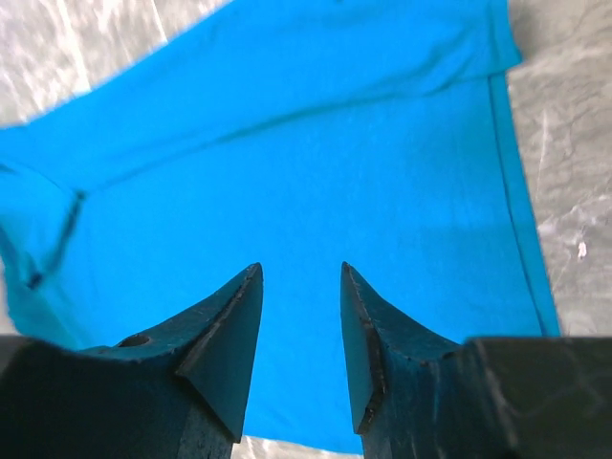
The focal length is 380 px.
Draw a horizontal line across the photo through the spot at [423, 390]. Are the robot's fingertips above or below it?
above
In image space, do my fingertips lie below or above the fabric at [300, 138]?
below
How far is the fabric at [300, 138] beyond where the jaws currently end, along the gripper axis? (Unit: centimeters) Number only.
12.7
